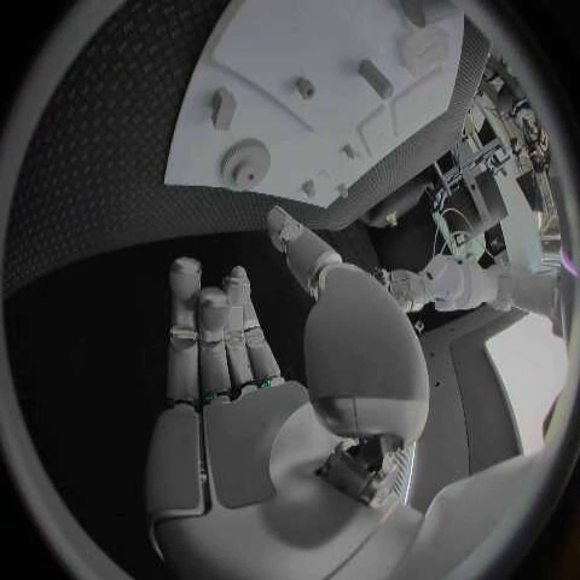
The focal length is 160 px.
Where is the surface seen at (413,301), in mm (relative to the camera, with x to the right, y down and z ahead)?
(296, 23, 306)

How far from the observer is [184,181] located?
14.3 cm

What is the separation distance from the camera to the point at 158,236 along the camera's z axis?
0.186 metres

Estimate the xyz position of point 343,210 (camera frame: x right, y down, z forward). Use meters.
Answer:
(0.210, -0.227, 0.540)

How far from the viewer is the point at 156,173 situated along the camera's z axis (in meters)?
0.117

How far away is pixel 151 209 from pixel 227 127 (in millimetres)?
125

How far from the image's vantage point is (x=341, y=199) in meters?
0.438

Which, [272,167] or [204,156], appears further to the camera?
[272,167]

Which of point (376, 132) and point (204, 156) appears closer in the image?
point (204, 156)

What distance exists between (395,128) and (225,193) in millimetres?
318

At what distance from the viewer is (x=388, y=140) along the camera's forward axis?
0.234 metres

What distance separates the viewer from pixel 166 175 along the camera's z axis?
0.403ft

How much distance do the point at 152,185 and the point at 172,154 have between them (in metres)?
0.040

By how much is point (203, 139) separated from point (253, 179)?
0.229ft

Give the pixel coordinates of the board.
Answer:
(302, 38)

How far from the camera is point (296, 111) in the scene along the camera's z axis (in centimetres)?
12.6

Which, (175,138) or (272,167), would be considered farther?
(272,167)

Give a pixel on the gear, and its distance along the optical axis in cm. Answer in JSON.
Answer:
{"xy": [245, 161], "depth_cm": 15.3}

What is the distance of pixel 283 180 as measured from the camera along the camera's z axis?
0.239 m
